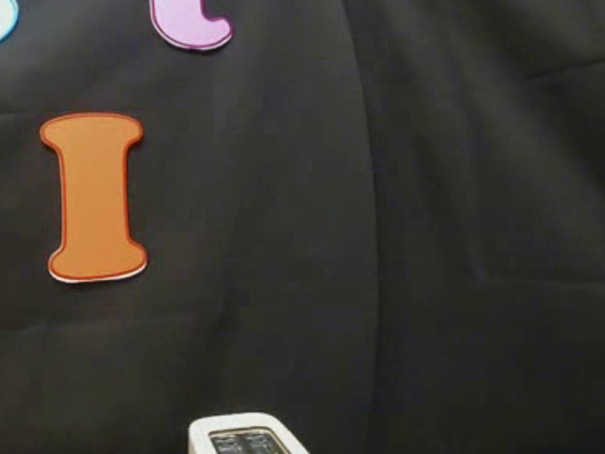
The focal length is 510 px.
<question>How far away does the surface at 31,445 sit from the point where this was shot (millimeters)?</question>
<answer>roughly 612 millimetres</answer>
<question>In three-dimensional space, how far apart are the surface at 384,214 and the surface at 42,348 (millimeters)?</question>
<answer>roughly 678 millimetres</answer>
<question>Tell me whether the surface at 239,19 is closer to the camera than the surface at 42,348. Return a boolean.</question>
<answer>false</answer>
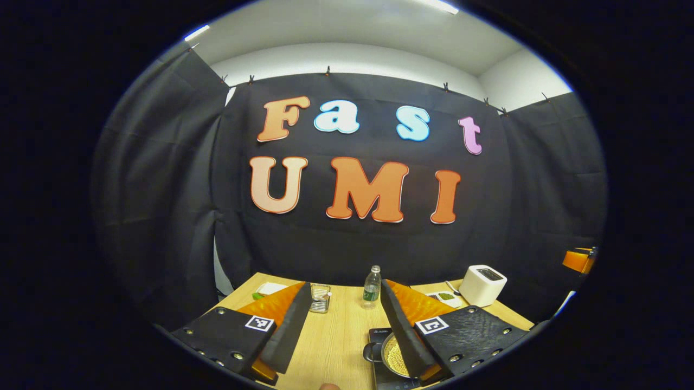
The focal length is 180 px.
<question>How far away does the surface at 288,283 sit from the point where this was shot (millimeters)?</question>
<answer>roughly 677 millimetres</answer>
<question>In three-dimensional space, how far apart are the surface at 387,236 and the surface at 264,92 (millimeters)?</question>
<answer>roughly 1119 millimetres</answer>
